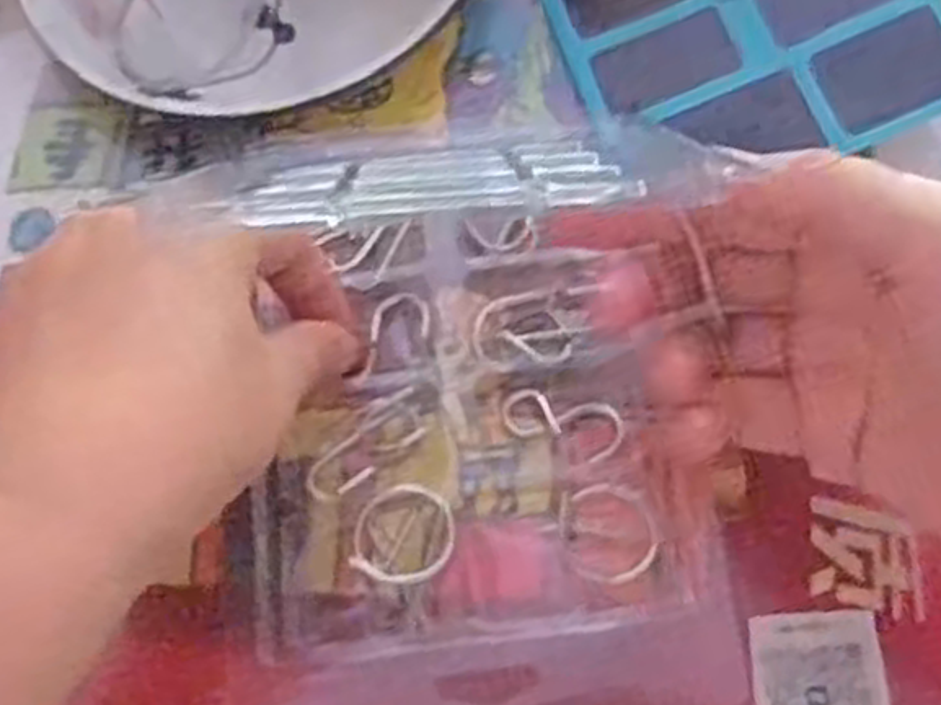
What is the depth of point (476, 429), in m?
0.348
